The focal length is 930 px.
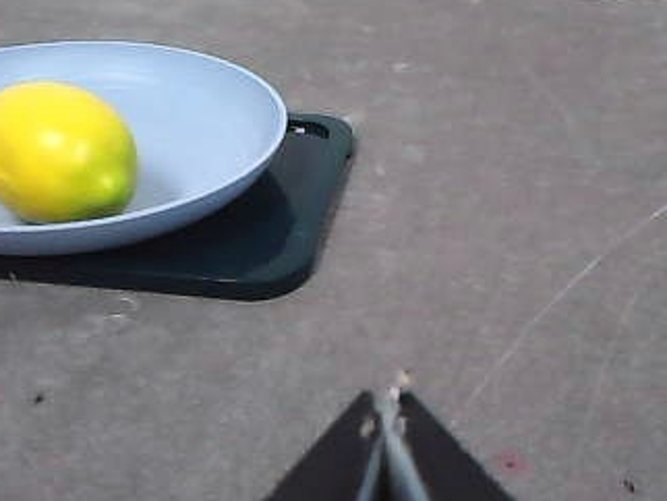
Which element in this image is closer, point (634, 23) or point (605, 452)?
point (605, 452)

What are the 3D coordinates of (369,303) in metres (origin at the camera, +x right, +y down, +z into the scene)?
(0.015, 0.021, 0.374)

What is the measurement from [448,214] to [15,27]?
0.36 meters

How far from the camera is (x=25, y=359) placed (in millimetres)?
345

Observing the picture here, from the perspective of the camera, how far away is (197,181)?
0.44 metres

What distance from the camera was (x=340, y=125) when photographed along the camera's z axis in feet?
1.63

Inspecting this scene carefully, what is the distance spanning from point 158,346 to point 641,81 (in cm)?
36.6

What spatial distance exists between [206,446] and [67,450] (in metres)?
0.04

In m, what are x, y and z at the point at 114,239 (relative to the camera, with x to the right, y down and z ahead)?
(-0.087, -0.005, 0.377)

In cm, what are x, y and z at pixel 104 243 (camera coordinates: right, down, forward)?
(-9.1, -0.3, 37.8)

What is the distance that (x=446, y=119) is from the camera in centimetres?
52.3

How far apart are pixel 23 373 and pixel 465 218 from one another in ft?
0.66

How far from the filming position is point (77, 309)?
0.37 metres

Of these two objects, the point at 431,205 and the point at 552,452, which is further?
the point at 431,205

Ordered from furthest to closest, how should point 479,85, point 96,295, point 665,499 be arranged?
point 479,85, point 96,295, point 665,499

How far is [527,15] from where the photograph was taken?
678 mm

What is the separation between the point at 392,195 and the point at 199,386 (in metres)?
0.16

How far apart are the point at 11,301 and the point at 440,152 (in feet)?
0.74

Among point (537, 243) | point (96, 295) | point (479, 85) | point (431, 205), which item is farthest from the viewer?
point (479, 85)

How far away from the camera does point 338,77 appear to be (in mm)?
571

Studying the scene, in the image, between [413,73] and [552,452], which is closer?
[552,452]

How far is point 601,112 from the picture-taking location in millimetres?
531

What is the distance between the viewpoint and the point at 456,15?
0.68 meters
